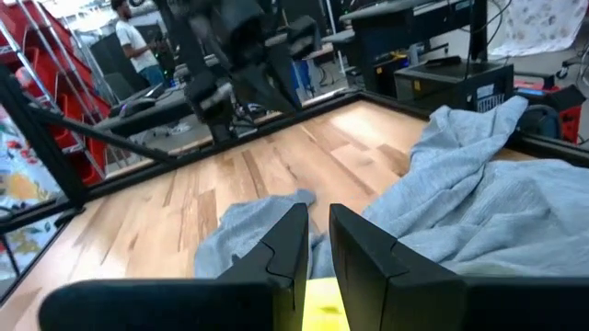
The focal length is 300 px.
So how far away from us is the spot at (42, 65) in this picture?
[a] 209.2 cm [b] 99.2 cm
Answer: a
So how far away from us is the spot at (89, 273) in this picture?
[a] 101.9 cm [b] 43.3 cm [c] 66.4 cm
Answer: b
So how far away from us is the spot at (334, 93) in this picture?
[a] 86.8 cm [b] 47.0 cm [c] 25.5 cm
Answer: a
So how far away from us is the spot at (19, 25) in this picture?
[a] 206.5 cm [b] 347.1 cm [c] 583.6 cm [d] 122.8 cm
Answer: a
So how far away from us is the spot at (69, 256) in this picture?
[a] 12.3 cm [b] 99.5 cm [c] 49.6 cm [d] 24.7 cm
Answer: c
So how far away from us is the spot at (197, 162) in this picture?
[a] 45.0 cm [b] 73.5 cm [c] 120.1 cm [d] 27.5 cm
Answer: b
